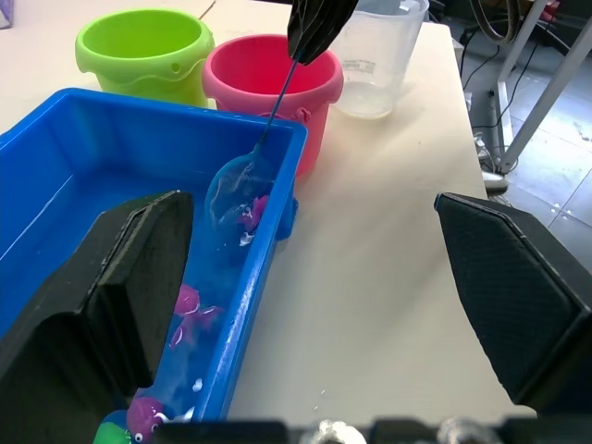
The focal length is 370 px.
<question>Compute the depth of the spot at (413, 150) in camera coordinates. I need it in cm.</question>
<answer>Roughly 39.5cm.</answer>
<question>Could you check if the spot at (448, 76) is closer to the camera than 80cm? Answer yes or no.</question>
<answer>yes</answer>
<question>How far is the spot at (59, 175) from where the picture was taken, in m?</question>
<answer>Estimated at 0.280m.</answer>
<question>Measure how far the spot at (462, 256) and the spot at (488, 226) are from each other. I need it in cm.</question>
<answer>It comes to 1.5cm.</answer>
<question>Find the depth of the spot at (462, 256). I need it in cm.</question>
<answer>About 8.8cm.</answer>
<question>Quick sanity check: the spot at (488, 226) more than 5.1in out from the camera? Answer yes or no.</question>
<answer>no</answer>
